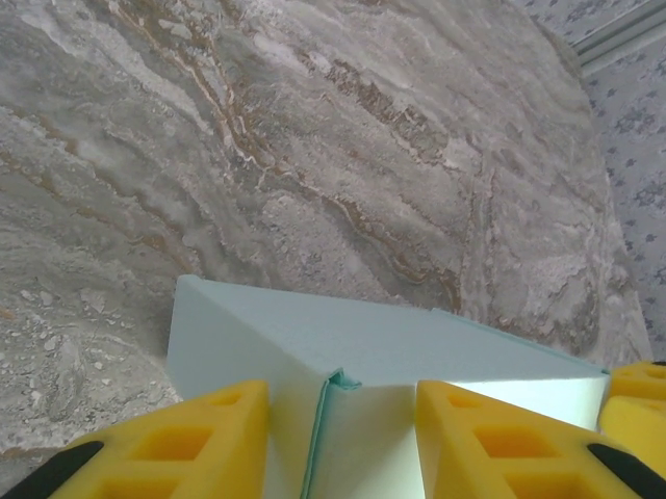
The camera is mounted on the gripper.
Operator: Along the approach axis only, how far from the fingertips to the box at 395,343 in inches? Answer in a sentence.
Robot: The fingertips would draw level with the box at 395,343 after a forward move of 1.4 inches.
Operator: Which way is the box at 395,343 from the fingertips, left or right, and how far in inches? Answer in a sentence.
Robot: To line the gripper up with the box at 395,343, it needs to move 0.7 inches right.
